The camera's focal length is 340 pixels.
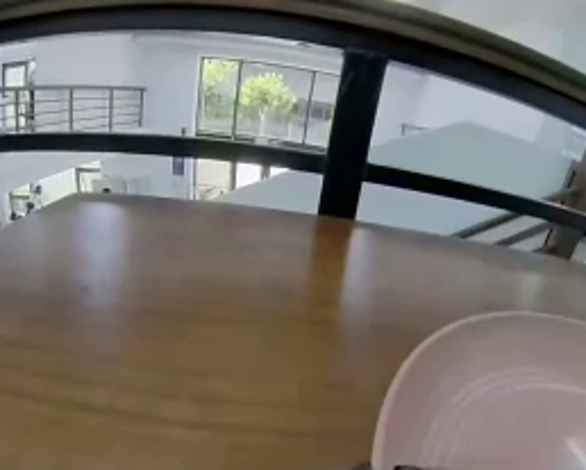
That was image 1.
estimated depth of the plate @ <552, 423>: 0.124 m
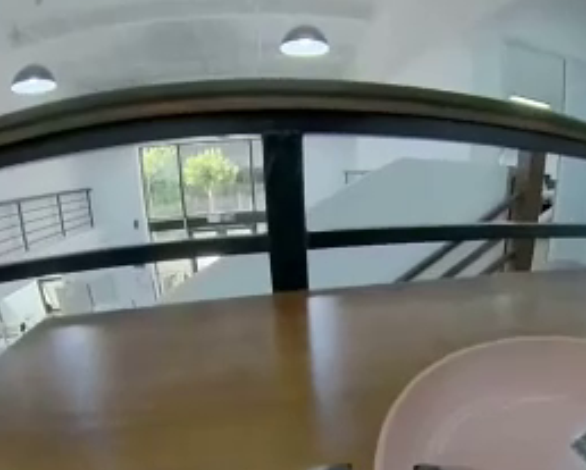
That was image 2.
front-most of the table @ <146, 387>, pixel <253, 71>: The table @ <146, 387>
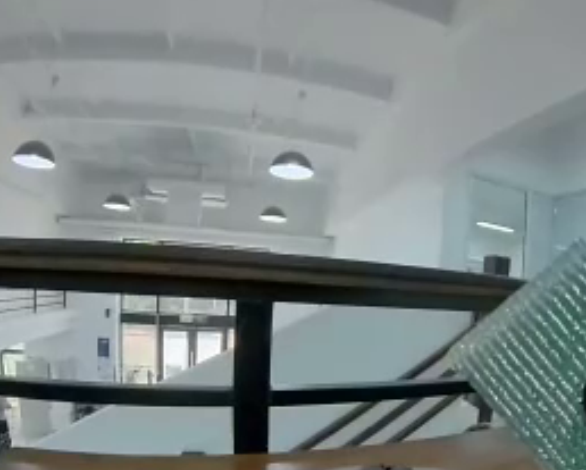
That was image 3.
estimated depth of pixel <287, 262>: 0.550 m
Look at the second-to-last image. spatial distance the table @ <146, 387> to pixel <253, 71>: 6.221 m
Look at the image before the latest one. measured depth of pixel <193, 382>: 0.271 m
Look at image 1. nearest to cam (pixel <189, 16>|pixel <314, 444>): Pixel <314, 444>
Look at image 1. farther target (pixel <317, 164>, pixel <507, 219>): Pixel <507, 219>
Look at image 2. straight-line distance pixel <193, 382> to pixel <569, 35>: 4.500 m
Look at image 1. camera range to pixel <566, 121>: 0.455 m
